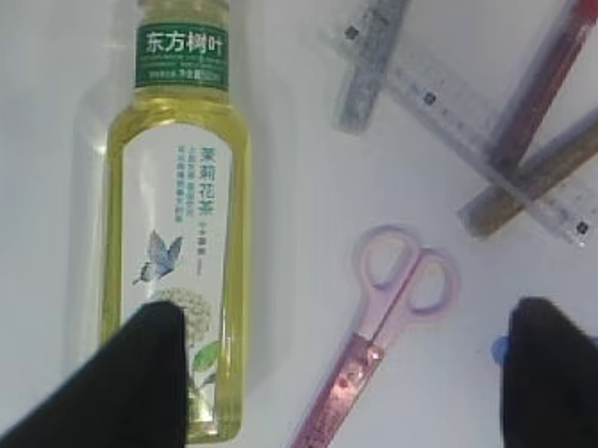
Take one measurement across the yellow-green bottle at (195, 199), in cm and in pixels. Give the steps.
True size ≈ 5.7 cm
Edge pixels: (108, 197), (248, 201)
Apparent size = √((248 - 108)² + (201 - 197)²) = 140 px
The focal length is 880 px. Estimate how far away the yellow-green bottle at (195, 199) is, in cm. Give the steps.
Depth = focal length × true size / apparent size = 880 × 5.7 / 140 = 35.8 cm
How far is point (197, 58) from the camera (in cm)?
37.4
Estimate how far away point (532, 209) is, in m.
0.441
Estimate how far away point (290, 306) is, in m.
0.420
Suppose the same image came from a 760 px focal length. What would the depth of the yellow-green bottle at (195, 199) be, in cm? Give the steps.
Depth = focal length × true size / apparent size = 760 × 5.7 / 140 = 30.9 cm
